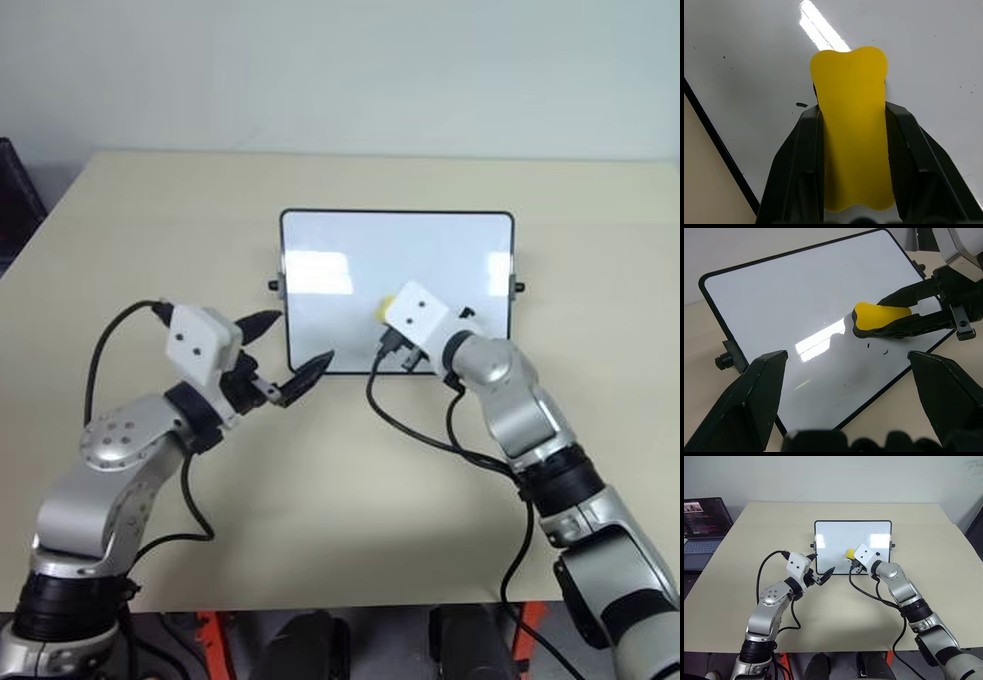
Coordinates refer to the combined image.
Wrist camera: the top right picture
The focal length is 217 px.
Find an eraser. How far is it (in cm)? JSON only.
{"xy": [851, 119], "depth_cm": 8.7}
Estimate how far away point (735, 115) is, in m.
0.118
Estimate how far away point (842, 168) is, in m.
0.085
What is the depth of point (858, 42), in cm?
12.2
